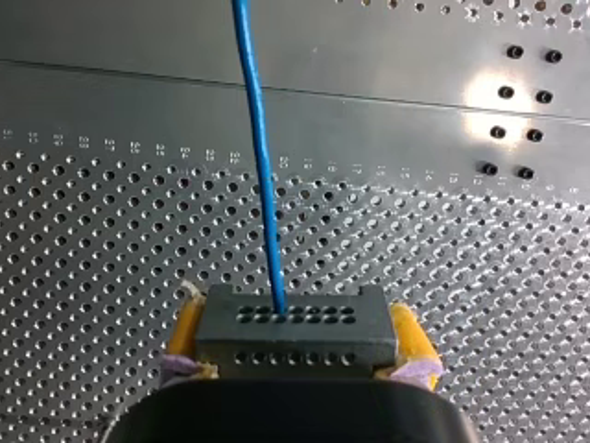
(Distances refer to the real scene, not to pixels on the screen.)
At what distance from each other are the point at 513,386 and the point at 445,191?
7.94 inches

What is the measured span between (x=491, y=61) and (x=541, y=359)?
269mm

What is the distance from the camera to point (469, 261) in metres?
0.478

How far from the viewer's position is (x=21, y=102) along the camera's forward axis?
1.424 ft

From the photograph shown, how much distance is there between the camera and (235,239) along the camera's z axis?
1.536 feet

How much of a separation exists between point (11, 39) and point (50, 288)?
0.665 ft

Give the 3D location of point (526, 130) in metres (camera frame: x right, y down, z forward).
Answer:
(0.184, -0.072, 0.446)

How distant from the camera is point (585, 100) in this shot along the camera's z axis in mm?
441

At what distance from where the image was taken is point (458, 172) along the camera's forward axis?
45.5 centimetres

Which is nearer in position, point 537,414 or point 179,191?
point 179,191

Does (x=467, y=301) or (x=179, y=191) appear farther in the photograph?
(x=467, y=301)

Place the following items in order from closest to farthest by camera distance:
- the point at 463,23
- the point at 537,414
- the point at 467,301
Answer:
the point at 463,23, the point at 467,301, the point at 537,414

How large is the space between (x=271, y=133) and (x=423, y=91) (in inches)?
4.82

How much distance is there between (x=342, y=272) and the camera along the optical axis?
0.479 m

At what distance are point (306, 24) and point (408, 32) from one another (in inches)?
3.01

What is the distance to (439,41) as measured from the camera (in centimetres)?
42.6

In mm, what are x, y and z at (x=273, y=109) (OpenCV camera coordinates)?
(-17, -88, 439)

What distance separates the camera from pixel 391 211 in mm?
464

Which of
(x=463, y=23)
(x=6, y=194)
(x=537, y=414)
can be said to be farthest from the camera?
(x=537, y=414)

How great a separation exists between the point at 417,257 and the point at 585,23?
21.8 centimetres

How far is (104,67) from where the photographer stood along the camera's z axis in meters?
0.427

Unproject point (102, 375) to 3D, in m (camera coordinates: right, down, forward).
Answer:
(-0.176, 0.141, 0.503)

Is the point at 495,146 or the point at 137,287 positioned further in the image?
the point at 137,287
